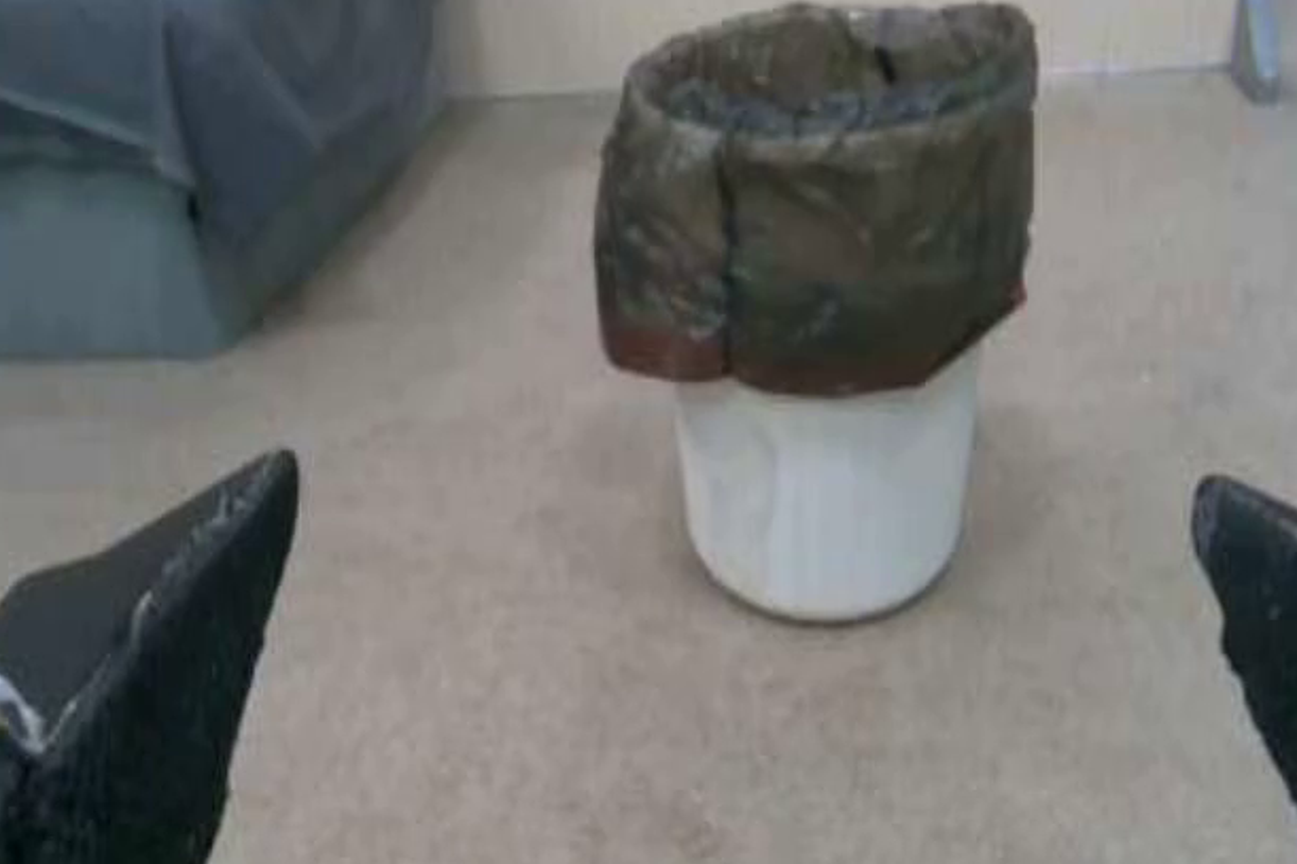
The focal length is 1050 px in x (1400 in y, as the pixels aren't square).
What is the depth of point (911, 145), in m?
0.538
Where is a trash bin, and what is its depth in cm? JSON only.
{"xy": [814, 189], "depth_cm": 54.7}
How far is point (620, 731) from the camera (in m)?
0.617
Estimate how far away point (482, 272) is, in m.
1.170
